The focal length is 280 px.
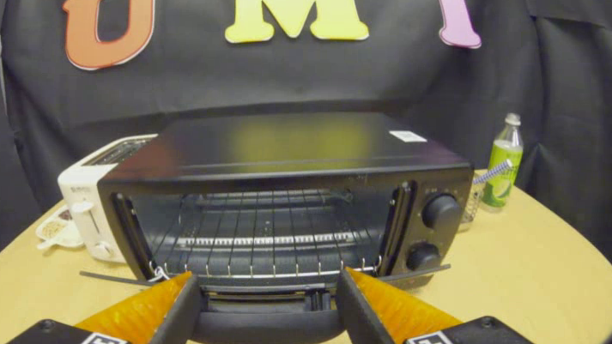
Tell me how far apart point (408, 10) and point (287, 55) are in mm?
370

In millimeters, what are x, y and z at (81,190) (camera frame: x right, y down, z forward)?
(-268, 24, 261)

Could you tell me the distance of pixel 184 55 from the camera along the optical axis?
55.7 centimetres

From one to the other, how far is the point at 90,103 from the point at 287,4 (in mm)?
568

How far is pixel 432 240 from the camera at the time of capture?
245mm

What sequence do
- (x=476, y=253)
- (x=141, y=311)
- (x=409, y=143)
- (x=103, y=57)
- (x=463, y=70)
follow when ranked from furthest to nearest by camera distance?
1. (x=463, y=70)
2. (x=103, y=57)
3. (x=476, y=253)
4. (x=409, y=143)
5. (x=141, y=311)

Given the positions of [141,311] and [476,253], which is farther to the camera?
[476,253]

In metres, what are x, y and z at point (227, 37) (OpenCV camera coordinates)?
(-0.170, -0.361, 0.565)

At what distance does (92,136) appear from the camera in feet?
1.84

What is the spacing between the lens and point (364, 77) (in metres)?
0.63

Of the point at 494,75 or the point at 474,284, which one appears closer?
the point at 474,284

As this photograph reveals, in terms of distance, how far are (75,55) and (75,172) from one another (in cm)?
50.3

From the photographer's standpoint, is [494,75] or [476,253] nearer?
[476,253]

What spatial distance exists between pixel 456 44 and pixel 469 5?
202mm

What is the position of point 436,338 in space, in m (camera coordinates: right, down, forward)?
(0.045, 0.061, 0.069)

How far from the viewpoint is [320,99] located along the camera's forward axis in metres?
0.63

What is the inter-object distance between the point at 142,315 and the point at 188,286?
3.6cm

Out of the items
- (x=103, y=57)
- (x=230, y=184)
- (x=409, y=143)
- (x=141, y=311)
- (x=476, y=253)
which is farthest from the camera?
(x=103, y=57)

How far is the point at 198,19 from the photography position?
1.773 ft

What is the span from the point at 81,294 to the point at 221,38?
643 millimetres

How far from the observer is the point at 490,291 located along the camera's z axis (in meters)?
0.27

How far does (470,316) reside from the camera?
23.9 centimetres

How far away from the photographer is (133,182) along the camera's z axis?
0.19 metres
